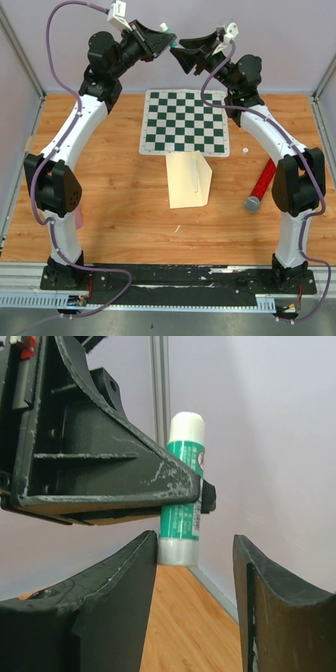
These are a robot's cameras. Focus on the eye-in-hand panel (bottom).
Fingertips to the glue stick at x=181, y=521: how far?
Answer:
That's about 17 mm.
